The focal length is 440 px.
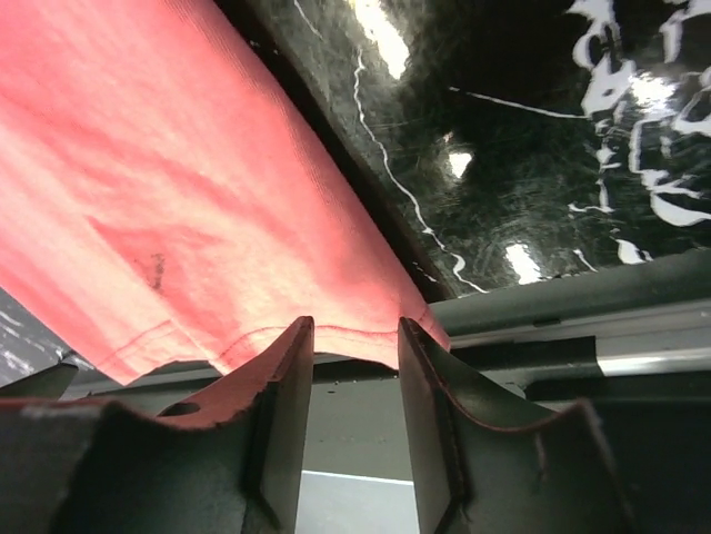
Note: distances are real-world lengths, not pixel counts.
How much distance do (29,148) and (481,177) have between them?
0.165 metres

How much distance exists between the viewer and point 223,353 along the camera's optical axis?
207 millimetres

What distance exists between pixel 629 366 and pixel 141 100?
0.614 ft

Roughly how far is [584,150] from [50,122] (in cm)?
17.2

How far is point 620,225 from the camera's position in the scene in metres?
0.116

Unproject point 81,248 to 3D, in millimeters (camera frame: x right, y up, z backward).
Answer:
(-132, 11, -204)

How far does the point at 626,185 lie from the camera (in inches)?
4.24

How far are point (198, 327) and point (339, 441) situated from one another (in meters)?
0.144

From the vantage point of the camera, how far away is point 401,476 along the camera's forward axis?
30.4 centimetres

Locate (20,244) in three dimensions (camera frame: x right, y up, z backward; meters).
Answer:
(-0.173, 0.014, -0.219)

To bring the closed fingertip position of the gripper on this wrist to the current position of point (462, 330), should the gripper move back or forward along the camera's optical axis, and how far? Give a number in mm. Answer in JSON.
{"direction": "forward", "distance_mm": 44}

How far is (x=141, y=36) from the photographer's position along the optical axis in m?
0.117

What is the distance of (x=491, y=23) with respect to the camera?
3.63 inches

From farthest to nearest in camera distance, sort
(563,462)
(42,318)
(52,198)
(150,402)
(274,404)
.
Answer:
(150,402) > (42,318) > (52,198) > (274,404) > (563,462)

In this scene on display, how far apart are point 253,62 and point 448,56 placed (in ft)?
0.165

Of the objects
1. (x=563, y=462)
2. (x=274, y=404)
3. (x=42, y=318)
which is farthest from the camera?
(x=42, y=318)

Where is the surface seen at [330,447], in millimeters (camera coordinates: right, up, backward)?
(-21, -125, -309)

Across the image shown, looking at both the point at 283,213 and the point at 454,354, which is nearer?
the point at 283,213

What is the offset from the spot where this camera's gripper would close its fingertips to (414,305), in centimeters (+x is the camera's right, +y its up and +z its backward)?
(2.1, 0.8, -0.5)

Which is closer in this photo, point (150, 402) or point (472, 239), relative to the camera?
point (472, 239)

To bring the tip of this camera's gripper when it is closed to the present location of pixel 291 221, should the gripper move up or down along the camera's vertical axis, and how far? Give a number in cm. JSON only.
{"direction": "up", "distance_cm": 3.6}

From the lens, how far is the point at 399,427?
0.249m

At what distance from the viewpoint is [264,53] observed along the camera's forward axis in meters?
0.114

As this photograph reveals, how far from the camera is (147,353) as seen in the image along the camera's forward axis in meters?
0.266

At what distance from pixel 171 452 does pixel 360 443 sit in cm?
25.8

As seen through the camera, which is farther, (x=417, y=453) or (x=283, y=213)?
(x=283, y=213)

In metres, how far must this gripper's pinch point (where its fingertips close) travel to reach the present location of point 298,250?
0.033
